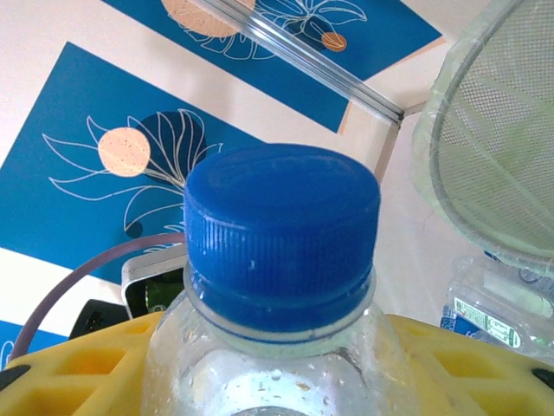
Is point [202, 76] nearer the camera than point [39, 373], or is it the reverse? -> point [39, 373]
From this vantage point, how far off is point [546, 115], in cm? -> 32.4
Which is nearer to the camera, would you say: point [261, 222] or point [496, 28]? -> point [261, 222]
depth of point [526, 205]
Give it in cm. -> 30.8
